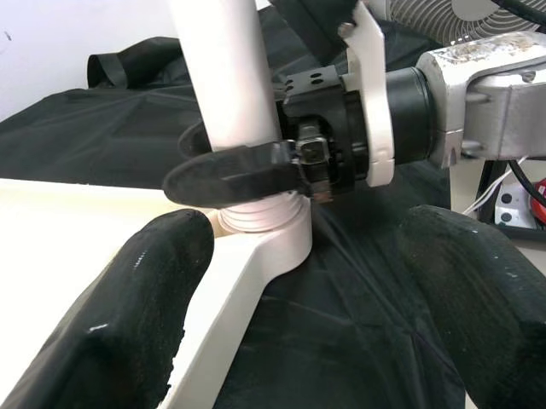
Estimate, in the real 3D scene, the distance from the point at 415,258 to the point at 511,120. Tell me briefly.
Around 9.5 centimetres, point to point.
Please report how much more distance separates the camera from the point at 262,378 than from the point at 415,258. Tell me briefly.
By about 8.1 centimetres.
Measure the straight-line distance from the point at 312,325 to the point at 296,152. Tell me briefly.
Roughly 9.8 centimetres.
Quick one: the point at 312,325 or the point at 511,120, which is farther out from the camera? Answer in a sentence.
The point at 312,325 is farther.
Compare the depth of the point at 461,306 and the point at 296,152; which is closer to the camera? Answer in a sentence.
That's the point at 461,306.
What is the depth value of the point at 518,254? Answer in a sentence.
The camera is 6.6 centimetres from the point at 518,254.
